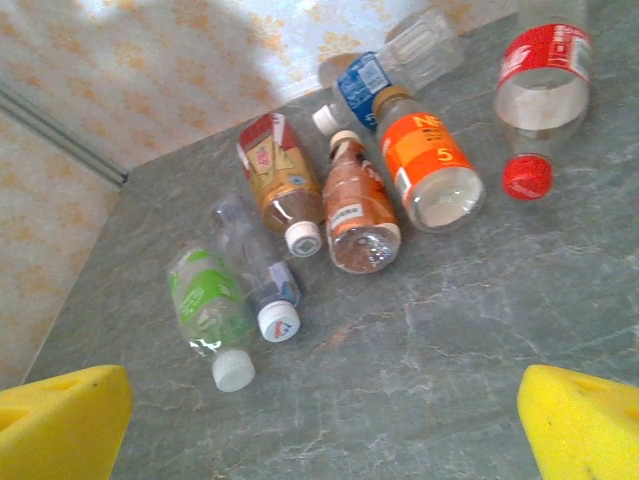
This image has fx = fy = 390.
For this image, determine the depth of the green-labelled bottle at (205, 301). Use millimetres.
=> Roughly 345 mm from the viewpoint.
How much distance separates the camera from the orange-labelled bottle at (424, 150)? Use millimetres.
=> Roughly 290 mm from the viewpoint.
Compute the depth of the spot at (231, 364) in camera coordinates. Use millimetres.
=> Estimated at 315 mm.
Tell which is farther away: the spot at (404, 439) or the spot at (88, 384).
=> Looks like the spot at (404, 439).
What distance is the grey table at (449, 331) from the camera at? Use millimetres.
=> It's roughly 273 mm from the lens.
Tell me how far into the scene the spot at (528, 184) sits, measured from the camera. Use millimetres.
=> Looks like 255 mm.
